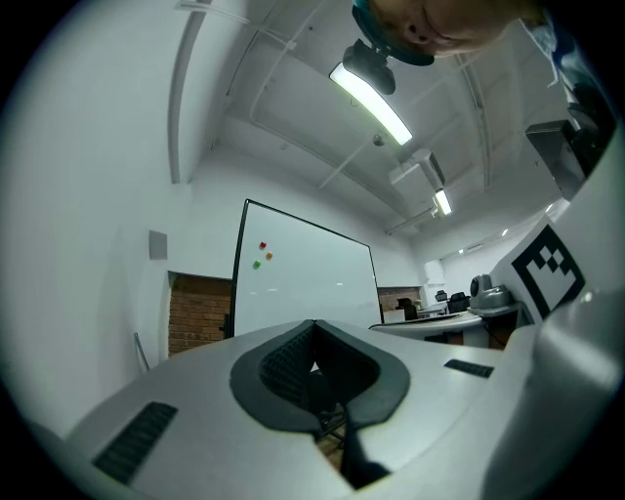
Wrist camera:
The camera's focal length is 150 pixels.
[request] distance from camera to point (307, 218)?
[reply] 76.5 in.
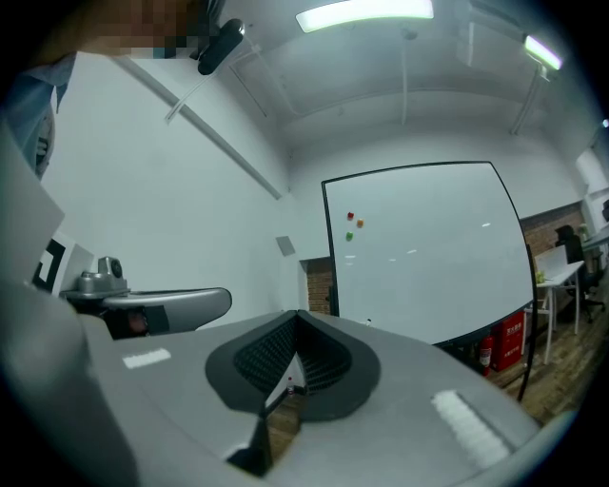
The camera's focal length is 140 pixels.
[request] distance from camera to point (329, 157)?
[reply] 65.2 in.
